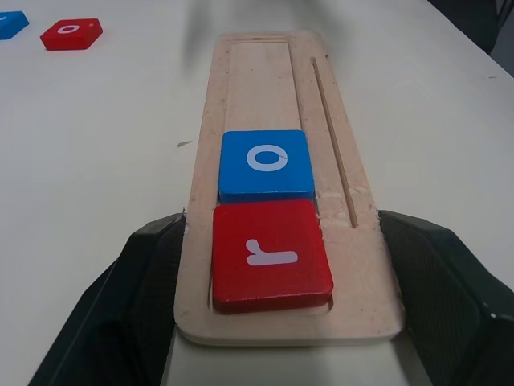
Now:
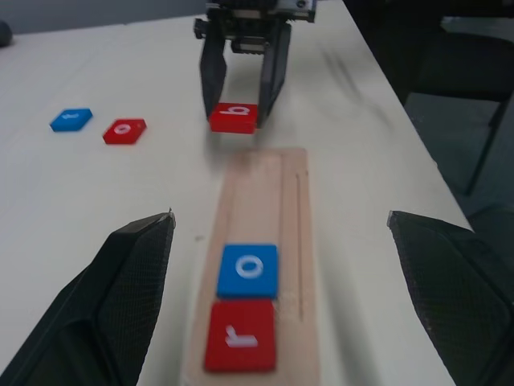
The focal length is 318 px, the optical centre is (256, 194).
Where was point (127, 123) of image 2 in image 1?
[75, 23]
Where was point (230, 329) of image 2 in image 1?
[250, 243]
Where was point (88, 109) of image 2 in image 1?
[21, 12]
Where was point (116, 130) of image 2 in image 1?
[59, 31]
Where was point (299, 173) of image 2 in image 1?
[316, 55]
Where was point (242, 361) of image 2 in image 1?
[277, 288]
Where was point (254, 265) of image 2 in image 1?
[274, 155]
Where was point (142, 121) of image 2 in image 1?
[95, 20]
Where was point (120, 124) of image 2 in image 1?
[66, 25]
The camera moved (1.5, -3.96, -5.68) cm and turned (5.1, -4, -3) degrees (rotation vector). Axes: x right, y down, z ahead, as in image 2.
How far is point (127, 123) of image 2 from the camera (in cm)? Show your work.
Same point in image 1: (75, 23)
Lens distortion: small
With the camera's turn undone = (75, 23) rotated by (-5.1, 4, 3) degrees = (118, 55)
Shift in y = 55 − 123 = -68 px
Pixels from centre = 55 − 194 = -139 px
Depth = (focal length × move down − pixels from centre × move ahead) ÷ shift = (318 × (-3.96) − (-139) × (-5.68)) ÷ (-68) = (-1259.28 − 789.52) ÷ (-68) = -2048.8 ÷ (-68) = 30.1 cm
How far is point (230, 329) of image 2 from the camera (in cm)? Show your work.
Same point in image 1: (250, 243)
Lens distortion: small
With the camera's turn undone = (250, 243) rotated by (-5.1, 4, 3) degrees = (269, 273)
Shift in y = 273 − 329 = -56 px
Pixels from centre = 273 − 194 = 79 px
Depth = (focal length × move down − pixels from centre × move ahead) ÷ shift = (318 × (-3.96) − 79 × (-5.68)) ÷ (-56) = (-1259.28 − (-448.72)) ÷ (-56) = -810.56 ÷ (-56) = 14.5 cm
